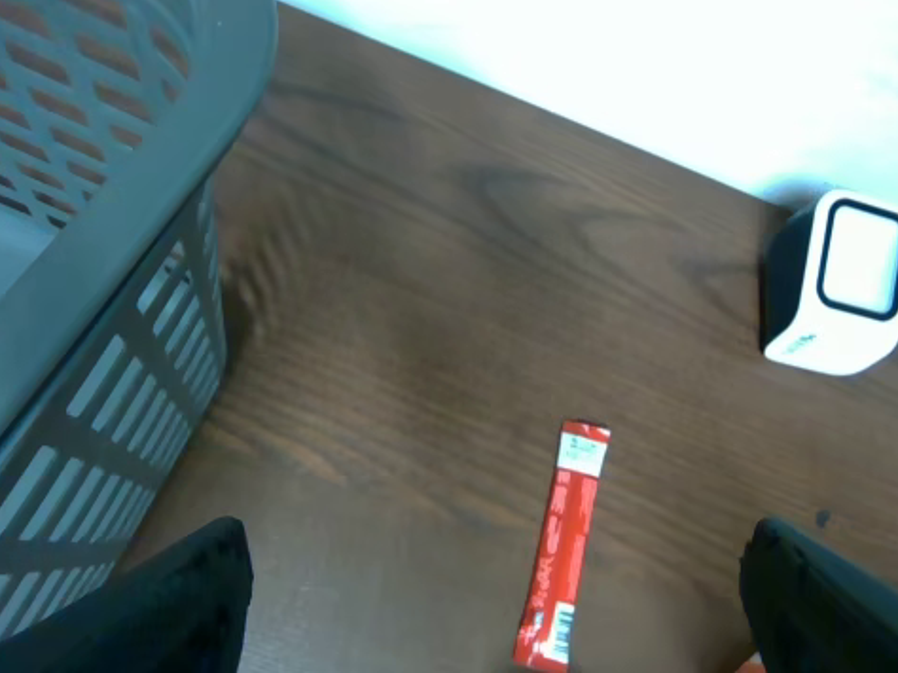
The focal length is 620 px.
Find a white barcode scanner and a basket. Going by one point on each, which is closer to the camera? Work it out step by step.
White barcode scanner: at (838, 256), depth ≈ 45.4 cm
Basket: at (71, 95), depth ≈ 24.7 cm
Compare the depths: 24.7 < 45.4
Closer to the camera: basket
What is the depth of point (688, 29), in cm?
44.2
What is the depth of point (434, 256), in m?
0.460
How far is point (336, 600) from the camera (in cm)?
36.4
